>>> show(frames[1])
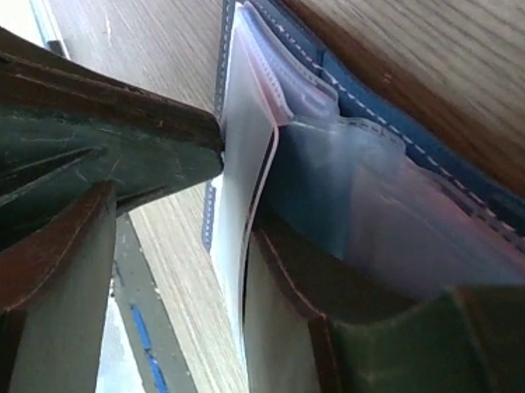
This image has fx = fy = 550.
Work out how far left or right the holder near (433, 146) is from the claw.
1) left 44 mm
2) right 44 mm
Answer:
2) right 44 mm
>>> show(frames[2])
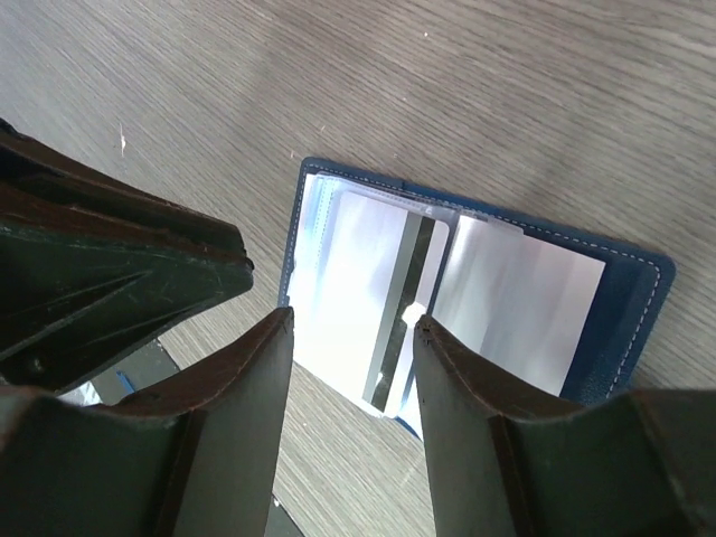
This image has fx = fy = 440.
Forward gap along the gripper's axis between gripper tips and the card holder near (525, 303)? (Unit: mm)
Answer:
10 mm.
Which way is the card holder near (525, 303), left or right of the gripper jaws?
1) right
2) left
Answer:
1) right
